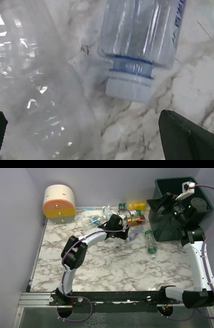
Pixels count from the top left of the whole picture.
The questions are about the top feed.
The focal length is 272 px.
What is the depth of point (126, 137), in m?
0.230
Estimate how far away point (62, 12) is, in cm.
21.4
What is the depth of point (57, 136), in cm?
21.7
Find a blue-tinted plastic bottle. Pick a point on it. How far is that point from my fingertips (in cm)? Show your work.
Where the fingertips would meet: pixel (81, 116), depth ≈ 14.9 cm
Blue-tinted plastic bottle: pixel (143, 5), depth ≈ 21.3 cm
Forward = object depth − fingertip depth = 21.3 − 14.9 = 6.4 cm
Right of the fingertips ≈ 4.5 cm
Down from the fingertips ≈ -8.0 cm
Distance = √(forward² + right² + down²) = √(6.4² + 4.5² + (-8.0)²) = 11.2 cm
